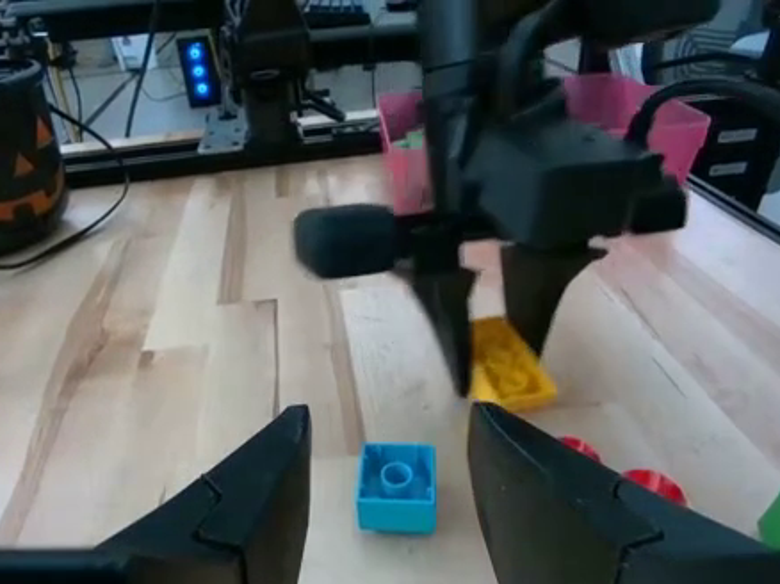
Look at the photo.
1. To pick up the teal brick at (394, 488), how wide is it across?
Around 0.032 meters, I'd say.
